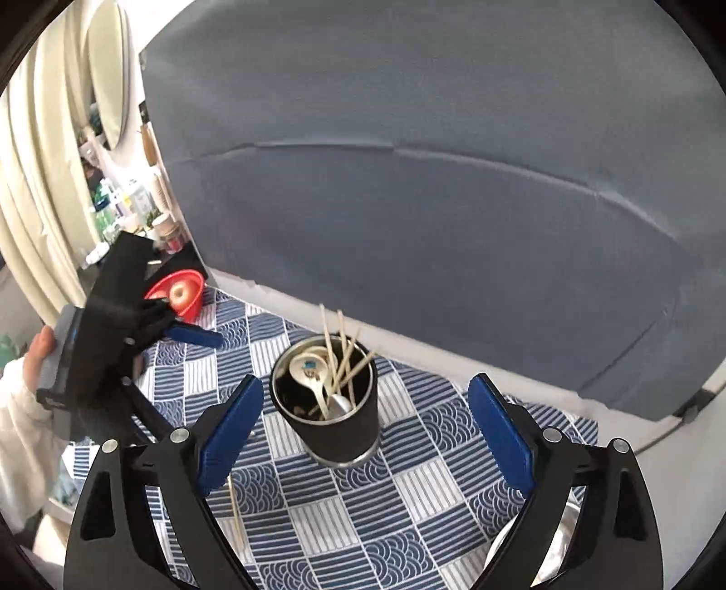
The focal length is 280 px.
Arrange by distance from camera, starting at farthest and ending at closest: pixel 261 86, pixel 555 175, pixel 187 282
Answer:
1. pixel 187 282
2. pixel 261 86
3. pixel 555 175

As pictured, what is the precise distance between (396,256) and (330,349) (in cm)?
15.0

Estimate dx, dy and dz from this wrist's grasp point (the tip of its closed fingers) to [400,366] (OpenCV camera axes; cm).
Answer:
(6.1, 6.9, 31.1)

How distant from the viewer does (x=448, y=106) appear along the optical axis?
204 millimetres

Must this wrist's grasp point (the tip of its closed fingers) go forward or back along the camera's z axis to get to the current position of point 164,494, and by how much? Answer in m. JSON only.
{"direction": "back", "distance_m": 0.085}

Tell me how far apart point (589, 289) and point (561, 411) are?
0.760 ft

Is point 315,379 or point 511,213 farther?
point 315,379

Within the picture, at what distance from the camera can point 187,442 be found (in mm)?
66

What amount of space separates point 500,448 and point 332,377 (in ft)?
0.794

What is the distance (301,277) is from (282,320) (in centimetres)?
9.6

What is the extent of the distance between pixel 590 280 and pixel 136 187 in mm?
1015

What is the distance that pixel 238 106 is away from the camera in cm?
30.0

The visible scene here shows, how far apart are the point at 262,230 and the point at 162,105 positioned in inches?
15.11

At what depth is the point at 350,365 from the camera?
0.296m

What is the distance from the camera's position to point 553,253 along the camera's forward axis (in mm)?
241

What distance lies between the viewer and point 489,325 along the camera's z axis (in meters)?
0.358

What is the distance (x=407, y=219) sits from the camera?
31.2cm

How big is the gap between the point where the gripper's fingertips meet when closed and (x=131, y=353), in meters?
0.179

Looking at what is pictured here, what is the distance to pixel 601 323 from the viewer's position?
9.93 inches

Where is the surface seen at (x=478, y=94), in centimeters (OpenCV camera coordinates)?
(10.4, -18.5, 18.2)

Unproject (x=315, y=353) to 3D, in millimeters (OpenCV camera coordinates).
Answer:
(-51, 57, 297)

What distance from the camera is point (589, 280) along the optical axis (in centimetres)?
23.3

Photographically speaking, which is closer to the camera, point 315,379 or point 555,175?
point 555,175

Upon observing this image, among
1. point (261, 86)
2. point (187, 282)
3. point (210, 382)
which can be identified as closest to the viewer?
point (261, 86)

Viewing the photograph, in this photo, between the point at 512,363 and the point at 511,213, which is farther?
the point at 512,363

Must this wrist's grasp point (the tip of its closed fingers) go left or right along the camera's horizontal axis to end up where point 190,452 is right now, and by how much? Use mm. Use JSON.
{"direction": "left", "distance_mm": 54}

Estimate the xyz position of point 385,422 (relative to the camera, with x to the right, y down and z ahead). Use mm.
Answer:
(33, 175, 377)
